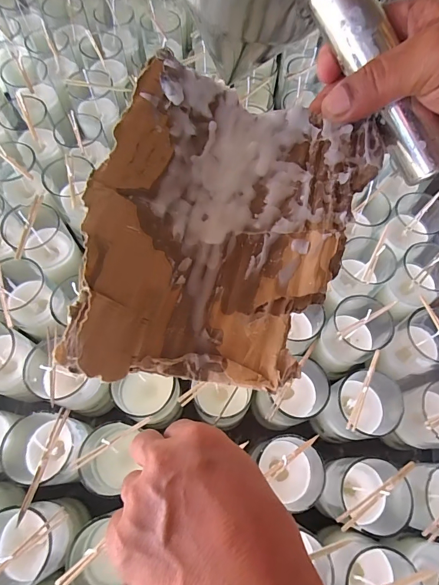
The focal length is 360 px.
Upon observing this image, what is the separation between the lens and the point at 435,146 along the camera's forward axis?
203 mm

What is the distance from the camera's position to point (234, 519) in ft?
0.54

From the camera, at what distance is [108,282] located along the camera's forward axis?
0.489 ft

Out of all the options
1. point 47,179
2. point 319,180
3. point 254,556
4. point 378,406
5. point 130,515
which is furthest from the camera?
point 47,179

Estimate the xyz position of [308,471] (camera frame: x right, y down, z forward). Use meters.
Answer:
(0.095, 0.191, 0.375)

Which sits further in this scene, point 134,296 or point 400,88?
point 400,88

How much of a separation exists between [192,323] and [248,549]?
103 millimetres

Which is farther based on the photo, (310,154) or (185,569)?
(310,154)

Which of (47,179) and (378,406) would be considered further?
(47,179)

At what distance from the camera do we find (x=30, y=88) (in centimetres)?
53.6

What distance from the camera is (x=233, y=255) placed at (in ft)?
0.58

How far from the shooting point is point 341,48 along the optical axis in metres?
0.21

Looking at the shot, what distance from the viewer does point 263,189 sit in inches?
7.74

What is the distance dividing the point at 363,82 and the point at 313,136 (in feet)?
0.11

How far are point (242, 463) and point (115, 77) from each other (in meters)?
0.66

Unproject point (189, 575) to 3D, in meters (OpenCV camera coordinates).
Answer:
(-0.013, 0.126, 0.155)

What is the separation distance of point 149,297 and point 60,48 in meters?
0.65

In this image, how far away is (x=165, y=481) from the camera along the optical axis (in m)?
0.18

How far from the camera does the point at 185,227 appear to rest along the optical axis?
0.18 meters

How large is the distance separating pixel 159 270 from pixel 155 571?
5.45 inches

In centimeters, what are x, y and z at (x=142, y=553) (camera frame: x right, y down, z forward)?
(-3.6, 12.4, 16.7)

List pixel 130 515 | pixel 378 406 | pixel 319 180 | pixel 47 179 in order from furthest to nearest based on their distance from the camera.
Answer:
pixel 47 179
pixel 378 406
pixel 319 180
pixel 130 515

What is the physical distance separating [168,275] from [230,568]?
131 millimetres
